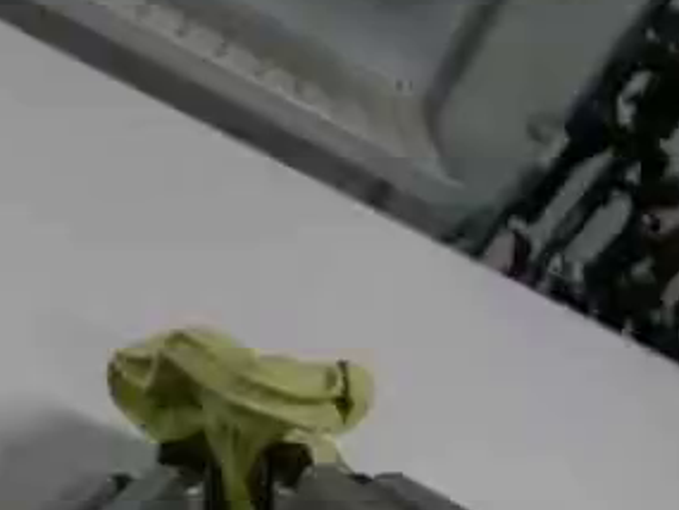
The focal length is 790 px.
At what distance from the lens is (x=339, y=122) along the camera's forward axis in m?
1.113

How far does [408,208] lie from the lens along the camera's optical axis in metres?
1.251

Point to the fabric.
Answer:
(237, 389)

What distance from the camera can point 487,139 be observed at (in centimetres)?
111.7

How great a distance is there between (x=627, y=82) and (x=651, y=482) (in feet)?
3.170

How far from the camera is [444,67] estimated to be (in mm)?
1402

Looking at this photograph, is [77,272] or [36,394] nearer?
[36,394]

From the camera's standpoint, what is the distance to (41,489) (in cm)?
23.5

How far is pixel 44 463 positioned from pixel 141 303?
0.117 metres

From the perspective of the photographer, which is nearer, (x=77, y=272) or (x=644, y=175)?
(x=77, y=272)

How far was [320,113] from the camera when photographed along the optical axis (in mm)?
1036

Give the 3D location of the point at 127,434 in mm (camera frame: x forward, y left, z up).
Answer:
(277, 77, -66)

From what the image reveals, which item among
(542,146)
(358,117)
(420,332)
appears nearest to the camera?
(420,332)

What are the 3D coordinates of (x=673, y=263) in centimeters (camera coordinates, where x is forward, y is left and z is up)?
(133.7, -50.5, -1.4)

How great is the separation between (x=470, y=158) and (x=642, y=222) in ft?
0.813

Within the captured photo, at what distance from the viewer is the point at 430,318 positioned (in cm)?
52.1

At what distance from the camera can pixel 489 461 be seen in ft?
1.350

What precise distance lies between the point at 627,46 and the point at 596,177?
358 mm
